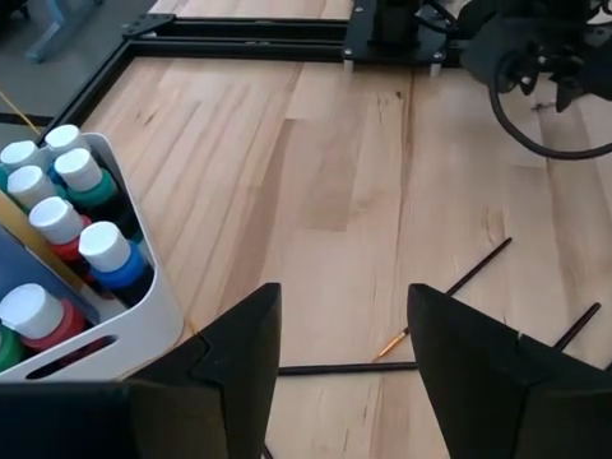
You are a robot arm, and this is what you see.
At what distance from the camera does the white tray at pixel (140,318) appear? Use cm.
27.1 centimetres
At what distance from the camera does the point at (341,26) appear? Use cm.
55.9 centimetres
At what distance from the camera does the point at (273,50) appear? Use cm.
54.7 centimetres
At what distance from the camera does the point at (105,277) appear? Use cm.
27.4 centimetres
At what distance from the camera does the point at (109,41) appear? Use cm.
234.6 centimetres
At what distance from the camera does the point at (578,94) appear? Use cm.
37.4 centimetres
